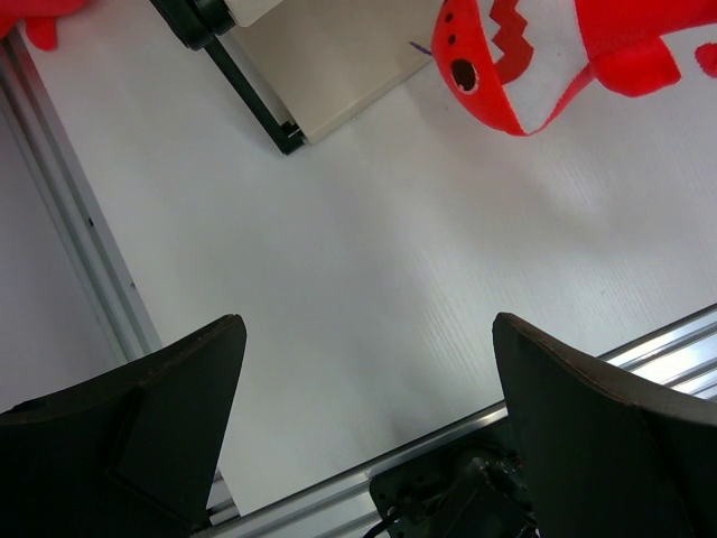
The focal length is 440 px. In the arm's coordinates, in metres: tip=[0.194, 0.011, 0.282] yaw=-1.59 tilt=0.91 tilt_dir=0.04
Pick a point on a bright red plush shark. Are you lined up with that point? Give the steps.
Bright red plush shark: pixel (513, 58)
Going straight down, the gripper lands at: (391, 300)
Gap right in the picture ≈ 0.076 m
Gap up in the picture ≈ 0.143 m
Picture right, in the arm's axes = (cos(yaw), sin(yaw)) = (cos(-1.59), sin(-1.59)) = (-0.019, -1.000)
Picture up, in the arm's axes = (-sin(yaw), cos(yaw)) = (1.000, -0.019)
Move = gap right × picture right + gap up × picture up = 0.076 × (-0.019, -1.000) + 0.143 × (1.000, -0.019) = (0.142, -0.079) m
Target = tip + move = (0.194, 0.011) + (0.142, -0.079) = (0.336, -0.068) m
Distance to move = √(0.142² + (-0.079)²) = 0.162 m
Lined up (within 0.02 m)? 0.162 ≥ 0.02, so no
